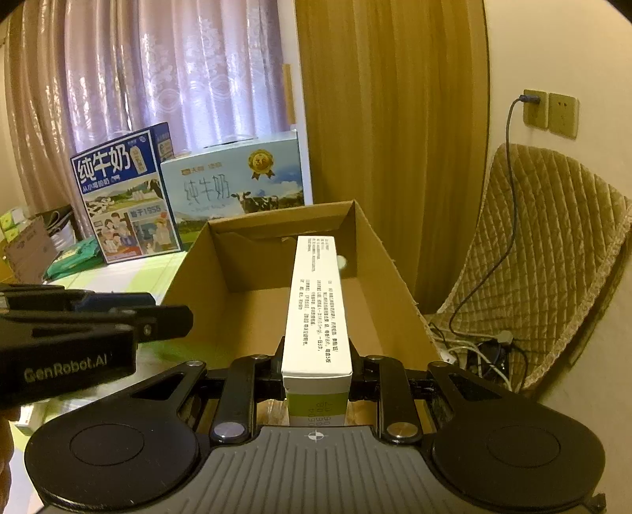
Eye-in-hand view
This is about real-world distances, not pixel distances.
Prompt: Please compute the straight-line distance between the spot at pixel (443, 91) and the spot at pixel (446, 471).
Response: roughly 790 mm

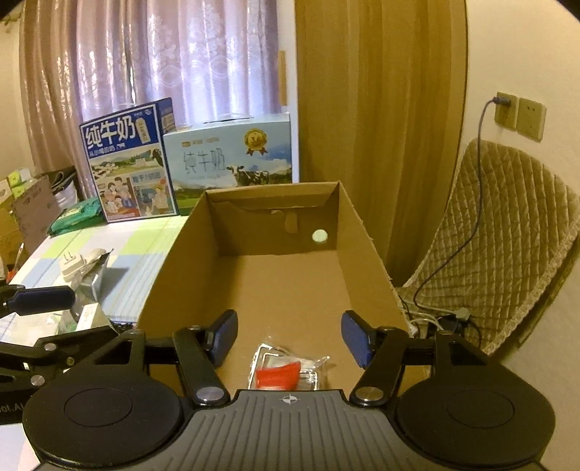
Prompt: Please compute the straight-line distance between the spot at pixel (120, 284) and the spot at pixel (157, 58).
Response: roughly 1351 mm

